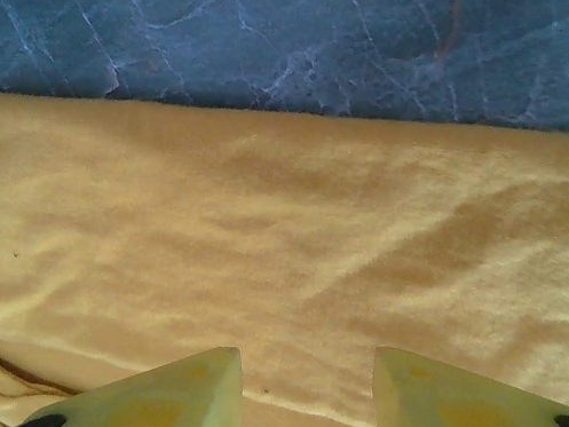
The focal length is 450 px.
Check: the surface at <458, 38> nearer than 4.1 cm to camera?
No

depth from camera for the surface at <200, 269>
~13.5 cm

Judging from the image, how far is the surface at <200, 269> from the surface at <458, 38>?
~9.3 cm

